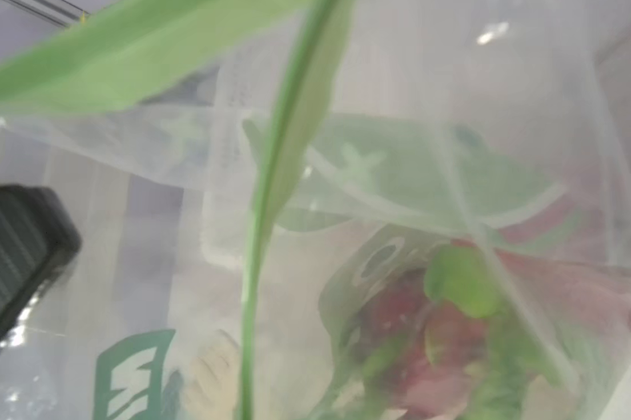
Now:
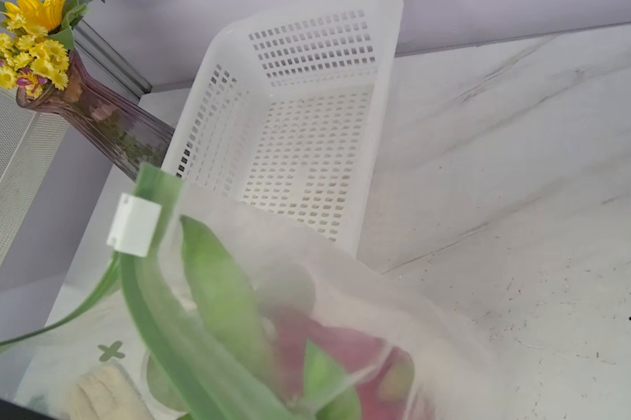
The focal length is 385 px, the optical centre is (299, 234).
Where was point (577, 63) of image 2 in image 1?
out of view
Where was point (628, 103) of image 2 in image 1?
out of view
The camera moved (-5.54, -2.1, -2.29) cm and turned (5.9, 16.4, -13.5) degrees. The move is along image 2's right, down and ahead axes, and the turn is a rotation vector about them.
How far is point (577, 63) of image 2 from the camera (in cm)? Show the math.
Match in image 1: out of view, so can't triangulate
Estimated depth ≈ 39.4 cm
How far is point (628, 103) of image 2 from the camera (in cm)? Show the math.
Match in image 1: out of view, so can't triangulate
Estimated depth ≈ 35.9 cm
